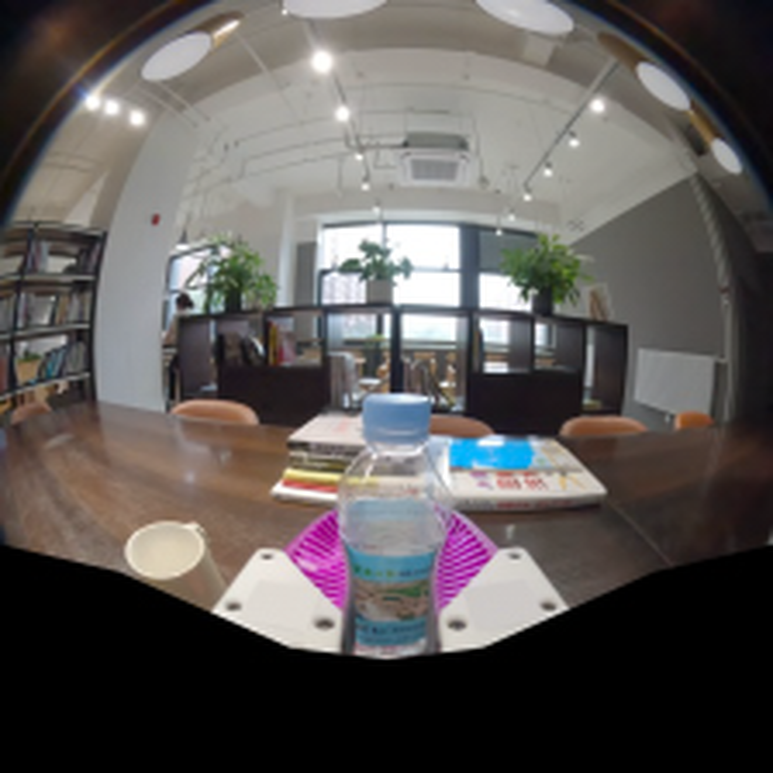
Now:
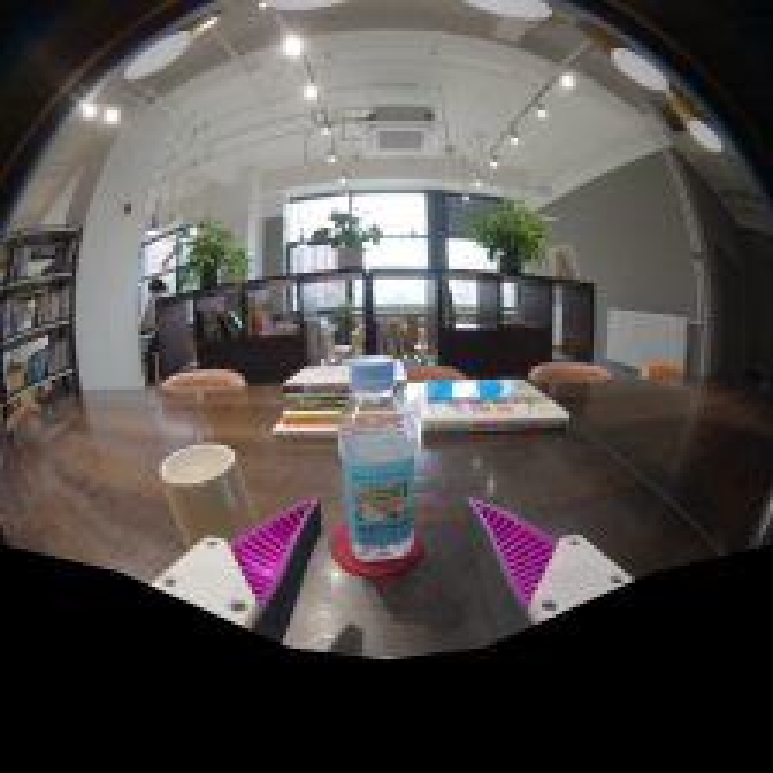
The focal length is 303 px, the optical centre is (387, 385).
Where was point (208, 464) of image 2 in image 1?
[176, 552]
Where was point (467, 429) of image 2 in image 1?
[491, 508]
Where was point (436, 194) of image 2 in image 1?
[470, 228]
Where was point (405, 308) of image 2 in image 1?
[435, 343]
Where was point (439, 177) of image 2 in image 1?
[473, 210]
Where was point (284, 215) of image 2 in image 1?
[317, 241]
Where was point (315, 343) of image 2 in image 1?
[339, 378]
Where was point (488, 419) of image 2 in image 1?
[516, 497]
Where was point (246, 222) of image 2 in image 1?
[278, 246]
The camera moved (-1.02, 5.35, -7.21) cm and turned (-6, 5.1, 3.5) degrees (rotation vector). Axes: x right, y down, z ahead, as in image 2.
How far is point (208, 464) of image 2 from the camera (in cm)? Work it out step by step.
Same point in image 1: (176, 552)
Lens distortion: too large to triangulate
Estimated depth ≈ 24.6 cm
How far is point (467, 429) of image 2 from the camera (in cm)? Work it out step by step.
Same point in image 1: (491, 508)
Lens distortion: too large to triangulate
Estimated depth ≈ 50.2 cm
